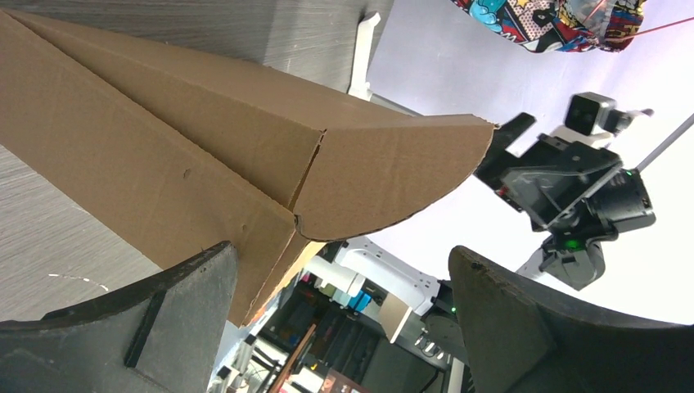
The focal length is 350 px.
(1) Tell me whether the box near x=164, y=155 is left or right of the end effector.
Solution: From what I can see, left.
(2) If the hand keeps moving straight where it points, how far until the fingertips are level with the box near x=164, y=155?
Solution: Looks like 28 millimeters.
